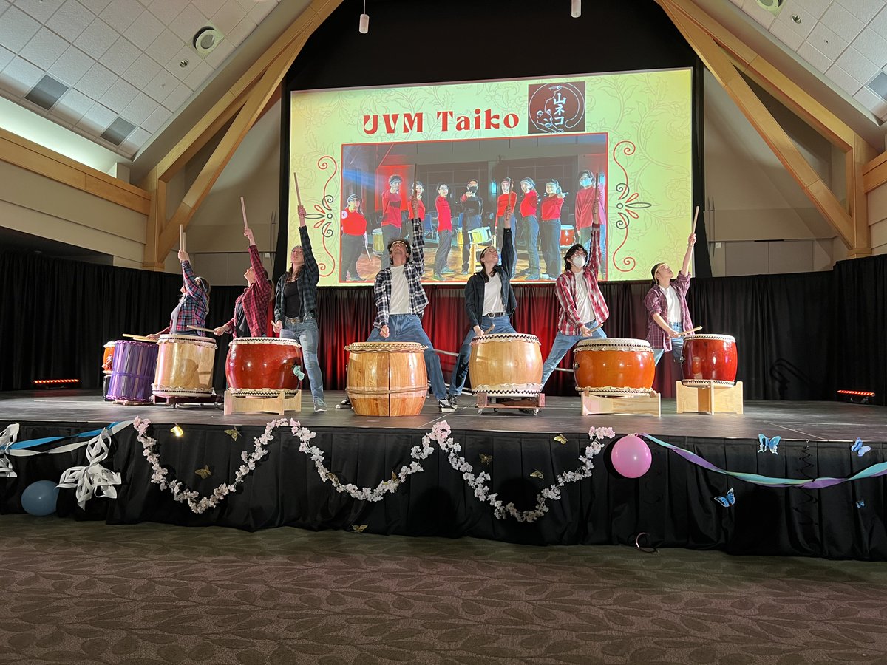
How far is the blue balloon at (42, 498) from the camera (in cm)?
363.9
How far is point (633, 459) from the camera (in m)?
3.10
